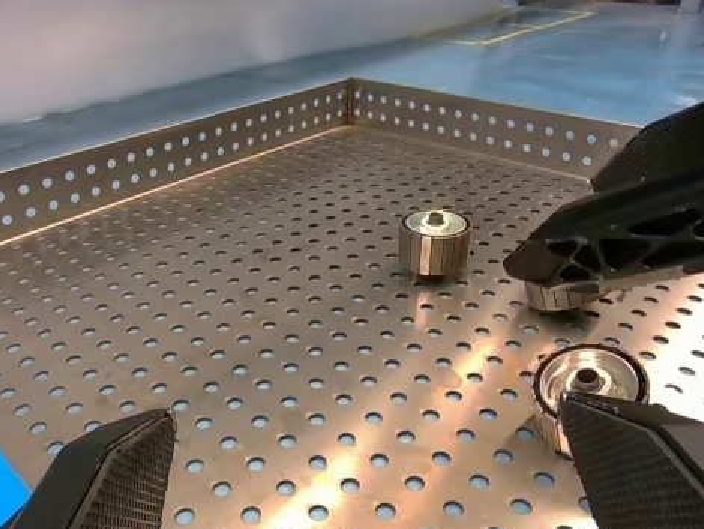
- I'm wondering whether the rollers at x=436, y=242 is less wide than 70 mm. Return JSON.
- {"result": true}
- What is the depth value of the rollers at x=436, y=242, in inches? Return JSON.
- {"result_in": 11.4}
